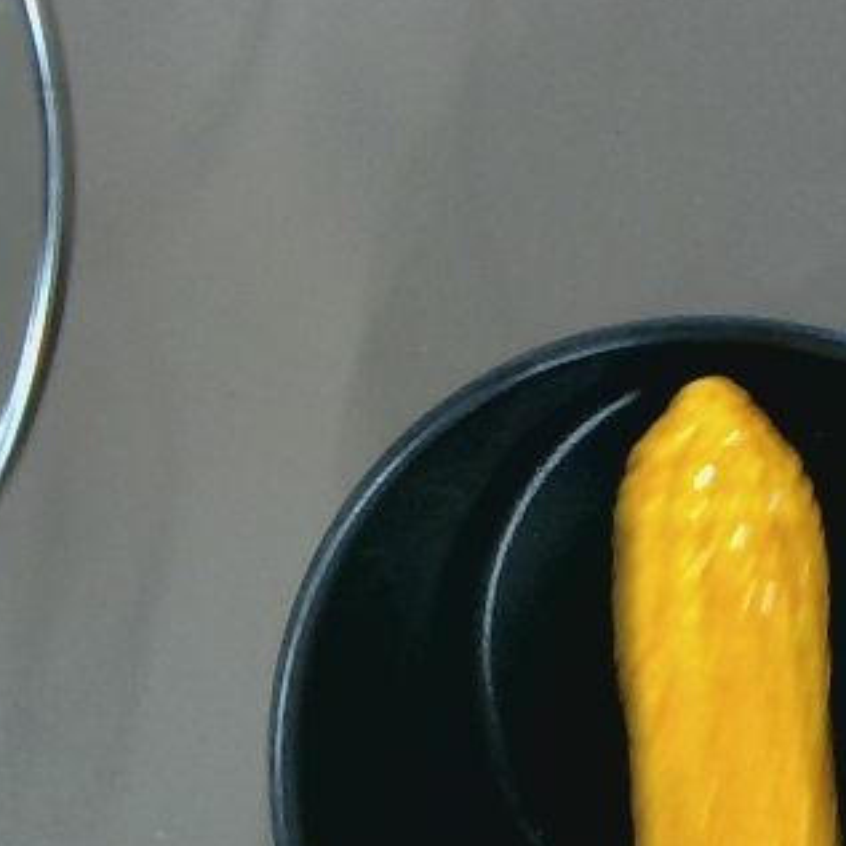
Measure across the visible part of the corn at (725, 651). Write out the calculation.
Actual size ≈ 4.0 cm
Edge pixels: (618, 660), (828, 644)
Size in the image = √((828 − 618)² + (660 − 644)²) = 211 px
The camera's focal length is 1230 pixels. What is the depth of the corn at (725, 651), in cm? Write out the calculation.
Distance from the camera = focal length × actual size / size in the image = 1230 × 4.0 / 211 = 23.3 cm
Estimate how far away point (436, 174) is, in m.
0.325
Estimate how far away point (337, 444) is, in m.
0.332
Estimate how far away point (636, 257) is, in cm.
30.7
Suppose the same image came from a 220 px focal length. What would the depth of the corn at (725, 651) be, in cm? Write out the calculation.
Distance from the camera = focal length × actual size / size in the image = 220 × 4.0 / 211 = 4.2 cm
